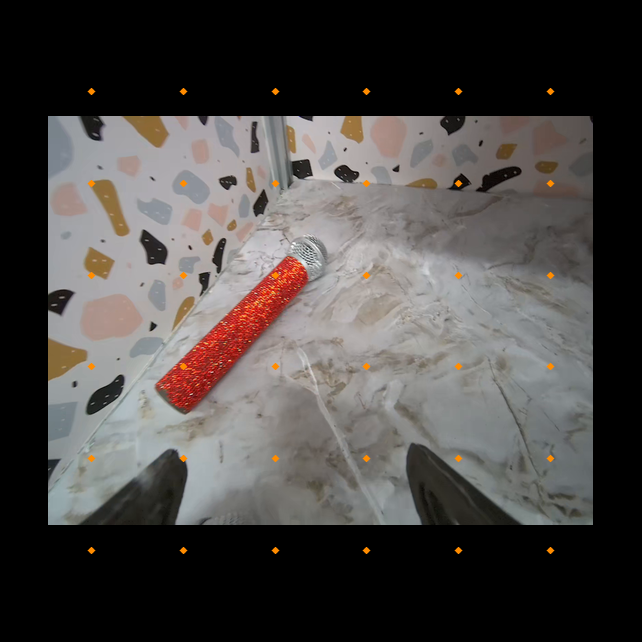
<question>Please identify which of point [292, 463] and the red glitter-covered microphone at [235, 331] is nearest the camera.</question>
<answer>point [292, 463]</answer>
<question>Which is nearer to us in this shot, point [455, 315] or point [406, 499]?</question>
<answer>point [406, 499]</answer>
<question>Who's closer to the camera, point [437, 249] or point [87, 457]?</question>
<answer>point [87, 457]</answer>
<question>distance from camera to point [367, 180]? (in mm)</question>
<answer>467mm</answer>
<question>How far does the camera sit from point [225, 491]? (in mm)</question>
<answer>164mm</answer>
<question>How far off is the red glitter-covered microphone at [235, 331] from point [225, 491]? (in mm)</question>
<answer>123mm</answer>
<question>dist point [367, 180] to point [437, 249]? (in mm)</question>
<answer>227mm</answer>
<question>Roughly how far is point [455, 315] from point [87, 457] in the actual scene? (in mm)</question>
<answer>376mm</answer>
